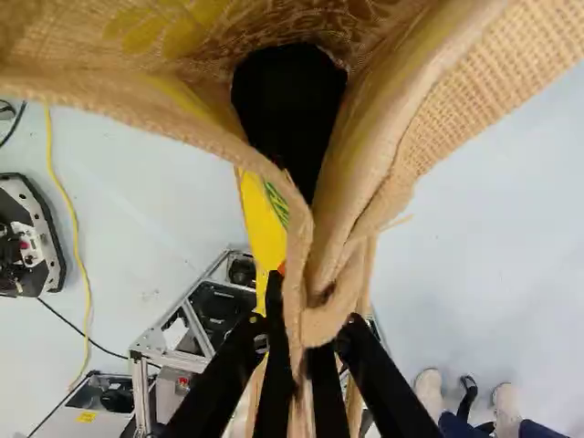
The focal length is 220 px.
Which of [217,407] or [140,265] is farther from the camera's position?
[140,265]

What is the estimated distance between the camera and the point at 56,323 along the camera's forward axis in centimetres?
111.9

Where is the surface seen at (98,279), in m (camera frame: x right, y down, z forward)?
(-0.967, 0.242, 1.025)

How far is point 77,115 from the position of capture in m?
0.790

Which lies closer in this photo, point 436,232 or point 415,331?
point 436,232

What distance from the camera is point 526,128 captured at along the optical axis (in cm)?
71.0

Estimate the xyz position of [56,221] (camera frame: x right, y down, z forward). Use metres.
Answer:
(-1.083, -0.035, 0.935)

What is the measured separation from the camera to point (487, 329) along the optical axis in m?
1.001

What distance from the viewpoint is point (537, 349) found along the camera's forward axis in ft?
3.363

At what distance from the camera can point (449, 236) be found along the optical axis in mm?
861

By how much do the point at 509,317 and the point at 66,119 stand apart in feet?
6.728

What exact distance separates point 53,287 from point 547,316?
226.7 cm

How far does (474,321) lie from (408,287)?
371 mm

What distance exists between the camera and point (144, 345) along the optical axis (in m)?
0.390

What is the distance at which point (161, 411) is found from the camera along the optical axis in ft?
1.761

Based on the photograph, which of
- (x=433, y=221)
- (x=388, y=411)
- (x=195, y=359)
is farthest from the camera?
(x=433, y=221)

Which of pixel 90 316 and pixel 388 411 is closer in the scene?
pixel 388 411

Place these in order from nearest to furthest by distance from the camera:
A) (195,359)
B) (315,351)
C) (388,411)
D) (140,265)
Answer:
(388,411) → (315,351) → (195,359) → (140,265)

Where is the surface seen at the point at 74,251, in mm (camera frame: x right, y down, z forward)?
(-1043, 103, 981)

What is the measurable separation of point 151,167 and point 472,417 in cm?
208.3

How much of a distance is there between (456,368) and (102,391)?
1.871 meters

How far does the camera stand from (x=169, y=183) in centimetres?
87.6

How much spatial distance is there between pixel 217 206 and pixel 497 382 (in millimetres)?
1665
